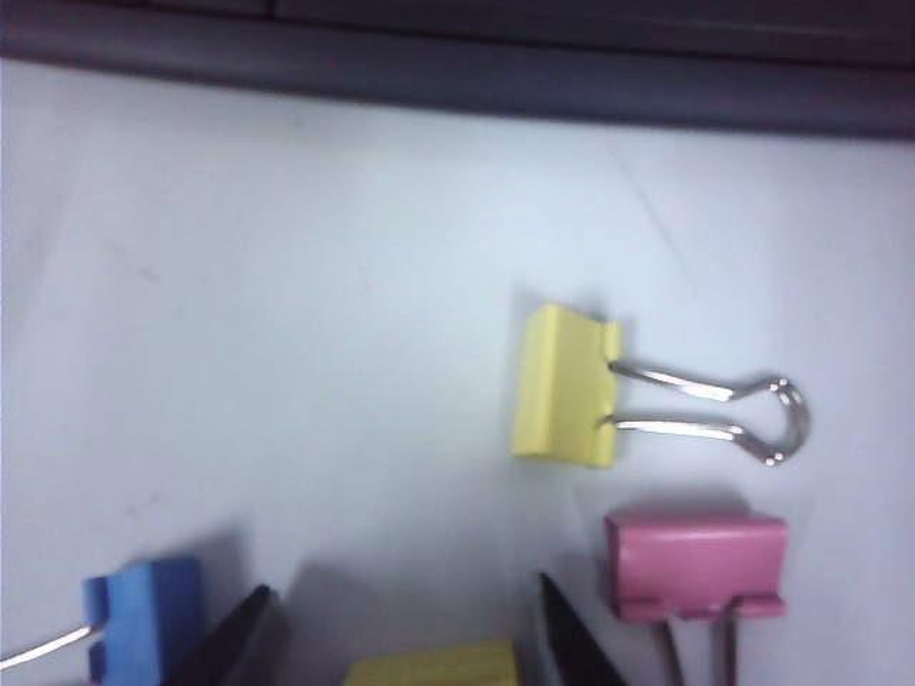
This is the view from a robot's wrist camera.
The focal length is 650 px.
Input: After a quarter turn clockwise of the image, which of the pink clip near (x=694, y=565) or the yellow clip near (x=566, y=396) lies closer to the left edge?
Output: The pink clip.
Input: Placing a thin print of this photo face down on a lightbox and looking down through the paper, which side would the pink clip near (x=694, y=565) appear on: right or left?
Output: Left.
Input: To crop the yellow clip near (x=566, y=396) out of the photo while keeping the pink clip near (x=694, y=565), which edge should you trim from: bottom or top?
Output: Top.
